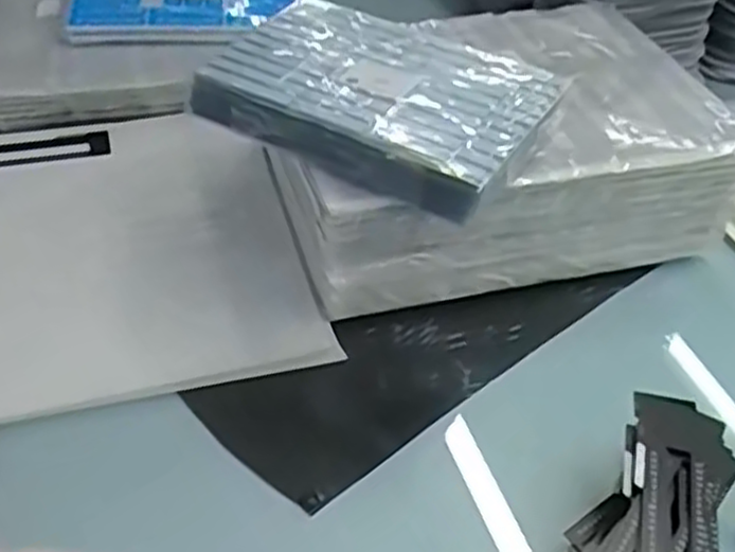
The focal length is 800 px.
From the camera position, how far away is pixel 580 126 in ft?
1.581

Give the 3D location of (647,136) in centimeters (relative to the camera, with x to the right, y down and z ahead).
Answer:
(16.4, -8.2, 47.8)

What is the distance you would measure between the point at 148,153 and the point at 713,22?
461 mm

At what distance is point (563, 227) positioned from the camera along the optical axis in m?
0.478

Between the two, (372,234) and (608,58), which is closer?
(372,234)

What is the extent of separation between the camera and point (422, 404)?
51.6cm

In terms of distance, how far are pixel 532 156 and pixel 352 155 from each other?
10.2 cm

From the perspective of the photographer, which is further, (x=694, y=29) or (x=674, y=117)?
(x=694, y=29)

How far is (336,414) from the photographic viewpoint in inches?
19.51

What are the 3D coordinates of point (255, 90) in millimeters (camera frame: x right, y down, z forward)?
(-62, -102, 443)

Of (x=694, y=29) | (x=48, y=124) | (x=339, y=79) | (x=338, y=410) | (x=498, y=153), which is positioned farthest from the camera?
(x=694, y=29)

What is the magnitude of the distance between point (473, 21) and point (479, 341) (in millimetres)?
226

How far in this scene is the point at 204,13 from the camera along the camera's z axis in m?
0.647

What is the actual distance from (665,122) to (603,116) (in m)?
0.036

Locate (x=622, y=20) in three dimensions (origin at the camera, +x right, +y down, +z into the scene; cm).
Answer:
(18.0, -18.1, 58.1)

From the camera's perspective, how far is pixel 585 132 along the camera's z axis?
48.0 centimetres

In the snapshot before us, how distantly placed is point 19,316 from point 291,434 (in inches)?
6.87

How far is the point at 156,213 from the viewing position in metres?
0.510

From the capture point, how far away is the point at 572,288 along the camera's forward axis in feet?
1.688

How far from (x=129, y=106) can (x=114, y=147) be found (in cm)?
4.2

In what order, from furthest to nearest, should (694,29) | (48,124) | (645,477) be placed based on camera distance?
(694,29) → (48,124) → (645,477)

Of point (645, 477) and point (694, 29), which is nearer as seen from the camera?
point (645, 477)

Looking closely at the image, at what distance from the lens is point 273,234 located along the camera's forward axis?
20.57 inches
